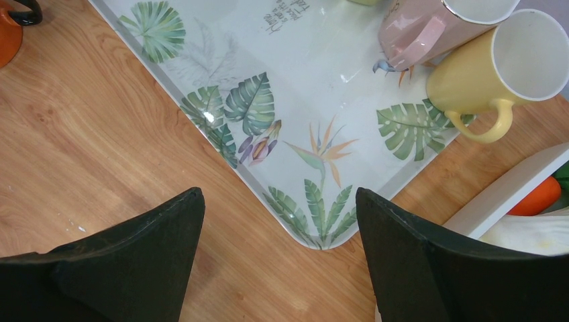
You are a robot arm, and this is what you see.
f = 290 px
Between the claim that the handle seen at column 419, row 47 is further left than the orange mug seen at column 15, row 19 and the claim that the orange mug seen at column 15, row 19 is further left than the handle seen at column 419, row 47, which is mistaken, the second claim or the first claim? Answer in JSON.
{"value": "the first claim"}
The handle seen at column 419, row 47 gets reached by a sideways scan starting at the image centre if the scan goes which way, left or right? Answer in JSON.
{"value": "right"}
